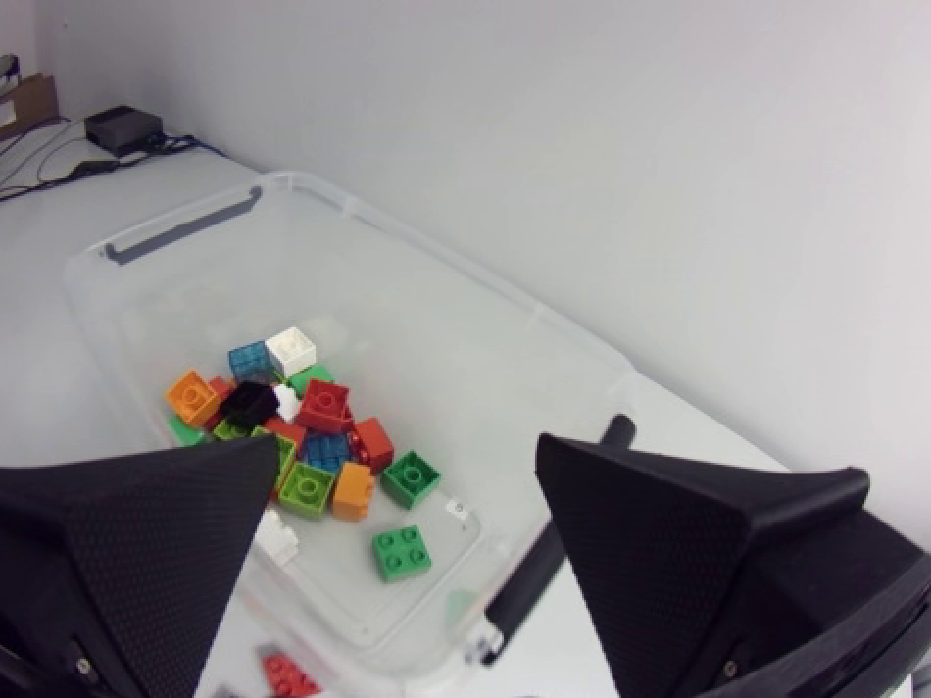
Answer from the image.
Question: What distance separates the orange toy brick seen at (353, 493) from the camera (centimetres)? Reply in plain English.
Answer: Approximately 28 cm.

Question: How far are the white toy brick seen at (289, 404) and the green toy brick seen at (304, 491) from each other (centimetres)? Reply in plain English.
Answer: It's about 7 cm.

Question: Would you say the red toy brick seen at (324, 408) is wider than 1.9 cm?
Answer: Yes.

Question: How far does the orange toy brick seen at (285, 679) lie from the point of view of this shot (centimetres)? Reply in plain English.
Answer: Roughly 20 cm from the viewpoint.

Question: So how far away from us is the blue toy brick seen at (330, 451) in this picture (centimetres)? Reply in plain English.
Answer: It's about 31 cm away.

